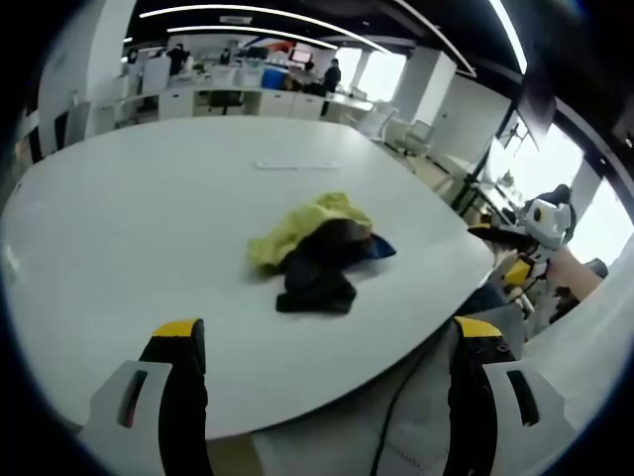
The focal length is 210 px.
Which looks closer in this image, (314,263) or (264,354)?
(264,354)

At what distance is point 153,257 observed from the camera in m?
0.276

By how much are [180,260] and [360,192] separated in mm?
515

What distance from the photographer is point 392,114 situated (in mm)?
2239

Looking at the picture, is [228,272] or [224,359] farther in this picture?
[228,272]

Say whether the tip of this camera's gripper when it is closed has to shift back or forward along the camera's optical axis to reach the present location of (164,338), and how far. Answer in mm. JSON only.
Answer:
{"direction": "back", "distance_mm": 52}

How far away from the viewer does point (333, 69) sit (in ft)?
12.654

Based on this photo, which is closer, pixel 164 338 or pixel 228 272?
pixel 164 338

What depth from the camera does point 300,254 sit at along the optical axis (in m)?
0.339

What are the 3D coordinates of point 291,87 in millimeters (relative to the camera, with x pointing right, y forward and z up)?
(-418, 2106, 1755)

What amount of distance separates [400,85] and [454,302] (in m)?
4.934

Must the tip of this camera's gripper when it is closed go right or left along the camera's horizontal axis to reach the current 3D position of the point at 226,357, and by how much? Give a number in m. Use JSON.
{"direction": "left", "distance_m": 0.130}

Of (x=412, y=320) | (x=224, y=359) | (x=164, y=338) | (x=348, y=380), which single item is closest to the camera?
(x=164, y=338)

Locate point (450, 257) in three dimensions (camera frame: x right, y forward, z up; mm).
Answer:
(359, 529, -73)

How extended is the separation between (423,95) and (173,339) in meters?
4.738

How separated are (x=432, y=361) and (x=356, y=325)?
0.162 meters

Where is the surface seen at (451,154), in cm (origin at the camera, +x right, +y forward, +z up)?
(311.6, 430.8, 193.2)

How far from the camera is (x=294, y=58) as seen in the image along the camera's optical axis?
149.87 inches

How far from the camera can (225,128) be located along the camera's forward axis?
29.70 inches

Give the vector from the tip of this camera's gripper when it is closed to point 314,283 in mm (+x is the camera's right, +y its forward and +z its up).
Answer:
(-15, 184, -26)

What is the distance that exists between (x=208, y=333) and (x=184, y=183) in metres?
0.383

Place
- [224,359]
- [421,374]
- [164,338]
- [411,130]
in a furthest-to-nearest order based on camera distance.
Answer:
[411,130] > [421,374] > [224,359] > [164,338]

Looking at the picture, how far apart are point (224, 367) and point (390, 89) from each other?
7.016 m

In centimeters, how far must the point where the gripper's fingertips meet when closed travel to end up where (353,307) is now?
23.2

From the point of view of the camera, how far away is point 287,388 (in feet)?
0.705

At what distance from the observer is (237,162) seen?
56.8 centimetres

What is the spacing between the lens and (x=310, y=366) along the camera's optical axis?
9.70 inches
